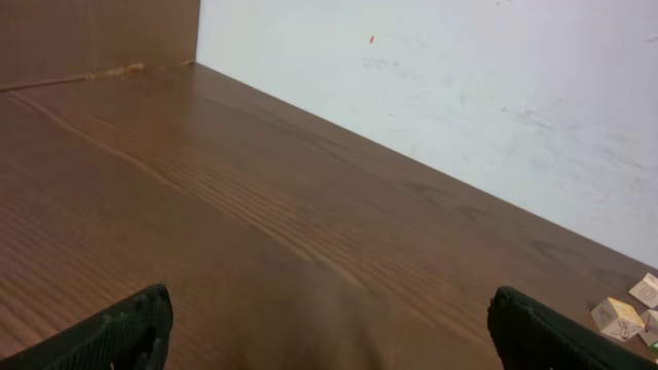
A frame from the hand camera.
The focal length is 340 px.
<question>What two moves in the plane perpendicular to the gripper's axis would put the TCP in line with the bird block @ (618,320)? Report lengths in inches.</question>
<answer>right: 12.6 in, down: 8.8 in</answer>
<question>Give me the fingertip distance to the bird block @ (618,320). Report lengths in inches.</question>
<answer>17.1 in</answer>
